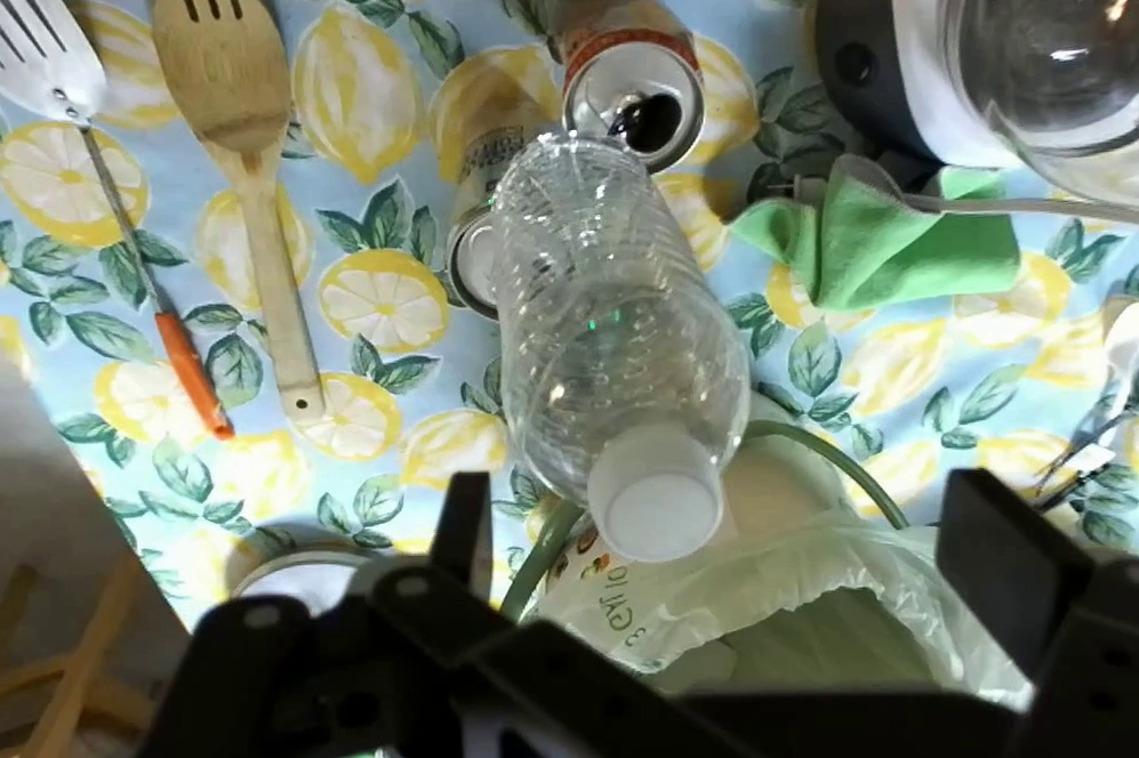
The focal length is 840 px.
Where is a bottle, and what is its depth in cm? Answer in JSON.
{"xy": [627, 367], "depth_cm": 20.3}
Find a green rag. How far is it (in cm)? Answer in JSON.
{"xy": [875, 252], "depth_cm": 47.4}
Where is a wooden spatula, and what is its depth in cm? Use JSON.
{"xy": [216, 35], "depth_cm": 42.9}
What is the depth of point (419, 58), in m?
0.45
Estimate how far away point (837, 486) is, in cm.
48.8
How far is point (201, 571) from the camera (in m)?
0.67
